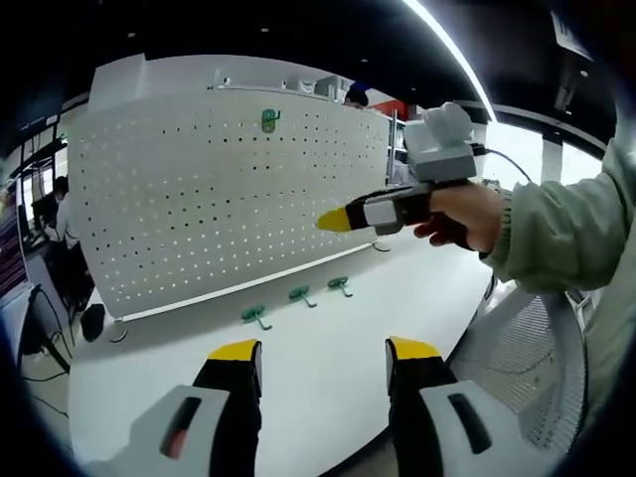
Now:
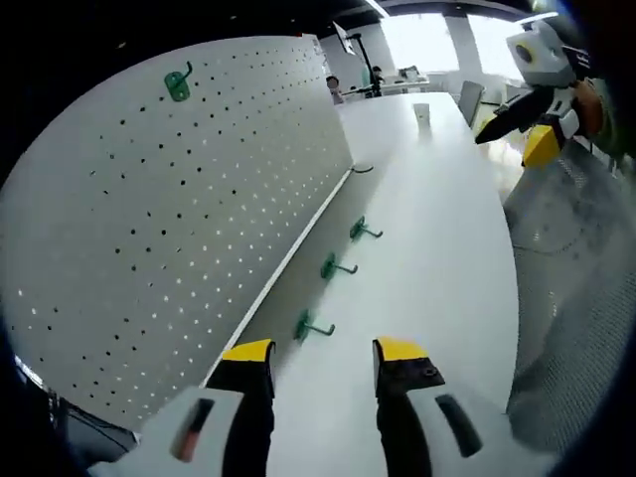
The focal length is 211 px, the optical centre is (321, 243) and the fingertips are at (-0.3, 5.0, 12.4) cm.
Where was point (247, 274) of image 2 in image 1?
[245, 265]
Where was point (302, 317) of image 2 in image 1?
[257, 310]
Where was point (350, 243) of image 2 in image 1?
[325, 289]
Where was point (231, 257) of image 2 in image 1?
[241, 247]
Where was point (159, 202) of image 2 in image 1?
[223, 185]
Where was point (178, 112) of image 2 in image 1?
[261, 139]
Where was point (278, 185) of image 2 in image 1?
[312, 220]
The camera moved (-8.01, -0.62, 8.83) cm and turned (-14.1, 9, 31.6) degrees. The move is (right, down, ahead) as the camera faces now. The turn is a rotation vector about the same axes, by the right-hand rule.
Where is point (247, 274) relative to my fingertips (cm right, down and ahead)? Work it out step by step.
Match in image 1: (245, 265)
Lens distortion: small
Without the rotation = (245, 265) rotated by (14.1, -9, -31.6) degrees = (219, 263)
Shift in x = 219 - 247 = -28 px
Pixels from centre = 219 - 321 = -102 px
Depth = (focal length * move right - pixels from centre * move ahead) / shift = (211 * (-8.01) - (-102) * 8.83) / (-28) = (-1690.11 - (-900.66)) / (-28) = -789.45 / (-28) = 28.2 cm
Right of the camera: about -10.3 cm
Down from the camera: about 4.4 cm
From the fingertips = (right, down, depth) - fingertips = (-10.3, 4.4, 28.2) - (-0.3, 5.0, 12.4) = (-10.0, -0.6, 15.8) cm
Between the fingers? no
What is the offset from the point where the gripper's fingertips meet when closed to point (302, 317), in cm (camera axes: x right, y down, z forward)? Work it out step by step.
Match in image 1: (257, 310)
Lens distortion: small
Without the rotation = (257, 310) rotated by (14.1, -9, -31.6) degrees = (257, 292)
Shift in x = 257 - 302 = -45 px
Pixels from centre = 257 - 321 = -64 px
Depth = (focal length * move right - pixels from centre * move ahead) / shift = (211 * (-8.01) - (-64) * 8.83) / (-45) = (-1690.11 - (-565.12)) / (-45) = -1124.99 / (-45) = 25.0 cm
Right of the camera: about -2.3 cm
Down from the camera: about 9.2 cm
From the fingertips = (right, down, depth) - fingertips = (-2.3, 9.2, 25.0) - (-0.3, 5.0, 12.4) = (-2.0, 4.2, 12.6) cm
Between the fingers? no
